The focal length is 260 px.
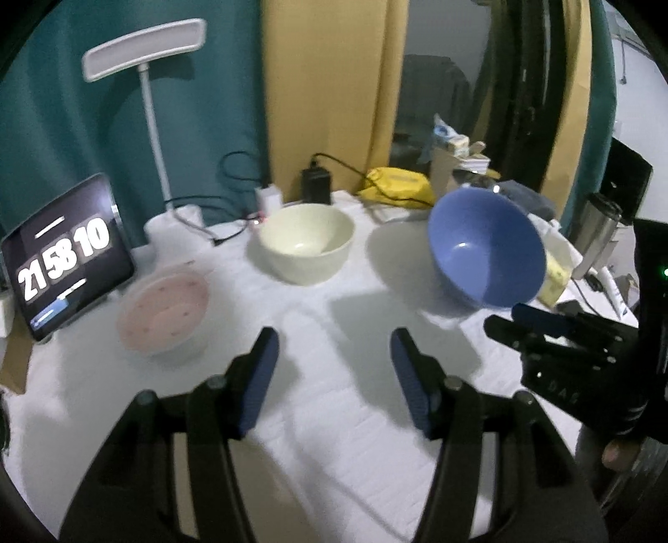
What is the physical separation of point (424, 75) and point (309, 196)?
0.70 m

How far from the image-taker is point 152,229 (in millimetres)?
300

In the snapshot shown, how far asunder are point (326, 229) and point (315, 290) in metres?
0.09

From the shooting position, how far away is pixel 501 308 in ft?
0.72

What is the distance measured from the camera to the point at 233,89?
0.944 ft

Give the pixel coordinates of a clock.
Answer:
(67, 255)

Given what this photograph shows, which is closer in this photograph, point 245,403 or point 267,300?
point 245,403

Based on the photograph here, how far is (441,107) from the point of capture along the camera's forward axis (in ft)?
2.58

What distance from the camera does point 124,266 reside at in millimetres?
286

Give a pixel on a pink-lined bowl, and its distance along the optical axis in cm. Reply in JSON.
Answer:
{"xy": [165, 315], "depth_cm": 26.1}

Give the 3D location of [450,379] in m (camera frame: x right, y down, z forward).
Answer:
(0.039, 0.036, 0.073)

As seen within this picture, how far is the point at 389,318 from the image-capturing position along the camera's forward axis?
0.29m

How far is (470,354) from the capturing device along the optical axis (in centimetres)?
24.5

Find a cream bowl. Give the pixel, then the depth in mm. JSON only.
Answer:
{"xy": [305, 242], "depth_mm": 370}

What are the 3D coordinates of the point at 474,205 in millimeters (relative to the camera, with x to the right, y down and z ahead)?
(190, -85, 297)

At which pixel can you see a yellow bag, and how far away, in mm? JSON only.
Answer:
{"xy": [395, 184], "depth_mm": 419}

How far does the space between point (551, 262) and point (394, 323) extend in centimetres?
26.3

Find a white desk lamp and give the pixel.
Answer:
(144, 46)

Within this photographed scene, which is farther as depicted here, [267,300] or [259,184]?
[259,184]

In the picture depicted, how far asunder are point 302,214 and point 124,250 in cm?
27.7

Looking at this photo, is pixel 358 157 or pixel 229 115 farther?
pixel 358 157

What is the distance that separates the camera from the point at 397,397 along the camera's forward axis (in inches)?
8.40
